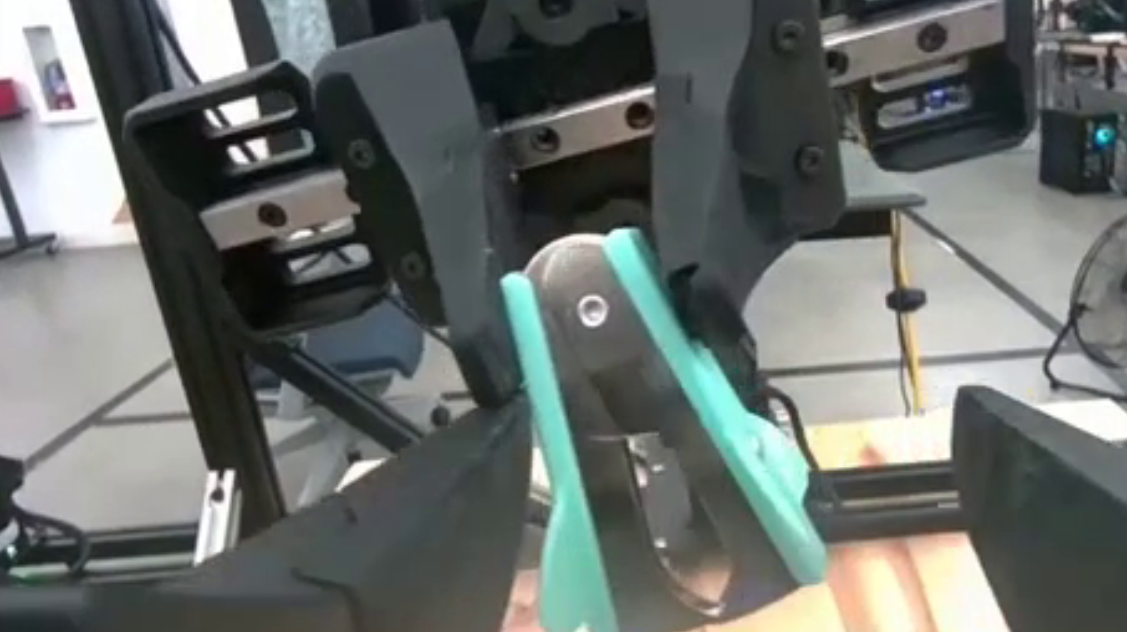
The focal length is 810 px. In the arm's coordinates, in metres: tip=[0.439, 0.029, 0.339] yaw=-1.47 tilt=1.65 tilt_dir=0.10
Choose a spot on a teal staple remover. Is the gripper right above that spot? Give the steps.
Teal staple remover: pixel (630, 454)
Spot straight below the gripper: (749, 420)
Error right in the image ≈ -0.016 m
Error up in the image ≈ -0.003 m
Image right, in the arm's axes = (cos(yaw), sin(yaw)) = (cos(-1.47), sin(-1.47)) = (0.101, -0.995)
Image up, in the arm's axes = (-sin(yaw), cos(yaw)) = (0.995, 0.101)
Move = error right × image right + error up × image up = -0.016 × (0.101, -0.995) + (-0.003) × (0.995, 0.101) = (-0.005, 0.016) m
New position = tip + move = (0.439, 0.029) + (-0.005, 0.016) = (0.434, 0.045) m
Distance to move = √((-0.005)² + 0.016²) = 0.017 m
Lined up (within 0.02 m)? 0.017 < 0.02, so yes
